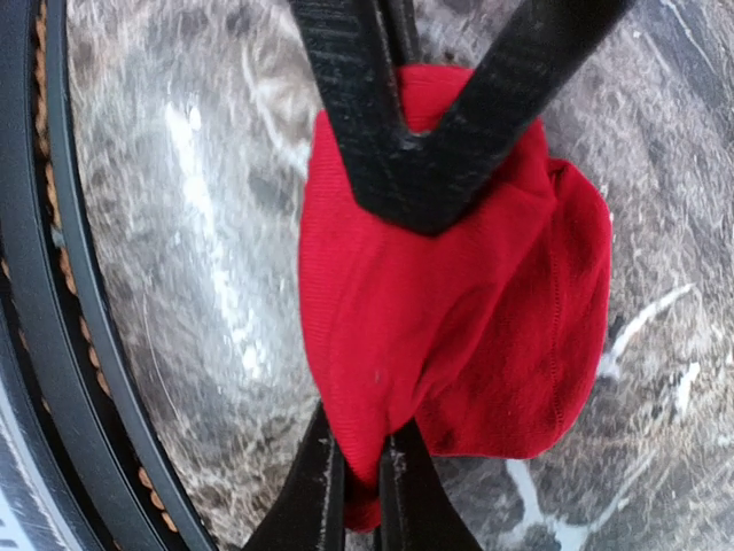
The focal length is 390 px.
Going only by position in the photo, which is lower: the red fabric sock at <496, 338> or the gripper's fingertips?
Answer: the gripper's fingertips
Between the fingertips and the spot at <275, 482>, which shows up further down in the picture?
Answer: the spot at <275, 482>
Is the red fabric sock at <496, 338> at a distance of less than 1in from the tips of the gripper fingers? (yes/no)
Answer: no
